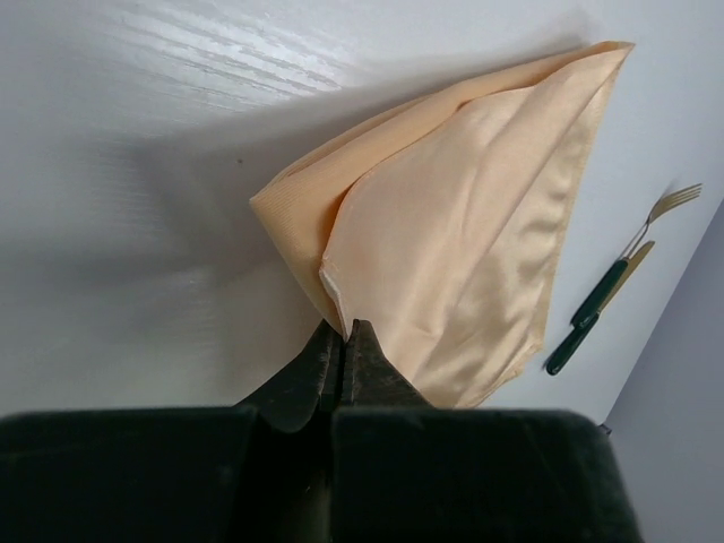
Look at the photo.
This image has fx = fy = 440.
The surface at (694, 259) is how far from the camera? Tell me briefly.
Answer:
That's 667 mm.
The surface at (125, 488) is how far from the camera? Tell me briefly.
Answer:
That's 30 mm.
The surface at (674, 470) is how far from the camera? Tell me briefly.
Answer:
That's 711 mm.
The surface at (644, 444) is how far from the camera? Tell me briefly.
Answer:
That's 740 mm.
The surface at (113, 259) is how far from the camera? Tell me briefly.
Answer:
That's 133 mm.
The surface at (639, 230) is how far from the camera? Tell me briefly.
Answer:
That's 434 mm.
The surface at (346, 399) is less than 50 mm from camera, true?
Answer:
No.
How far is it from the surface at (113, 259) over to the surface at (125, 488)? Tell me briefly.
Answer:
Estimated: 120 mm.
